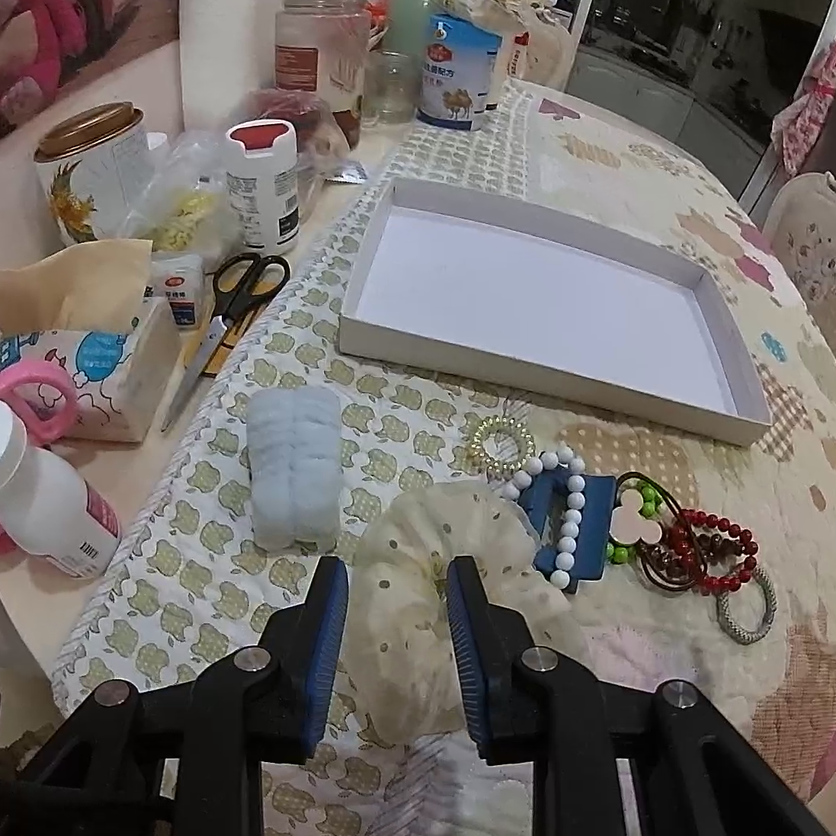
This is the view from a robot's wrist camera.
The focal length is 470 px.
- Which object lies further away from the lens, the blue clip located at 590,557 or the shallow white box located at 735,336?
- Probably the shallow white box.
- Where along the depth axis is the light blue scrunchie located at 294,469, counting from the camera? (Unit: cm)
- About 21.4 centimeters from the camera.
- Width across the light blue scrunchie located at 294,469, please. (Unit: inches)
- I'd estimate 1.8 inches.
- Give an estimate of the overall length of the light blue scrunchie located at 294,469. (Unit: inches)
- around 3.1 inches
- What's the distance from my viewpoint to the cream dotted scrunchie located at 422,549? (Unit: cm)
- 20.8 centimeters from the camera.
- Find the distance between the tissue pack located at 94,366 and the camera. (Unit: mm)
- I'd say 226 millimeters.
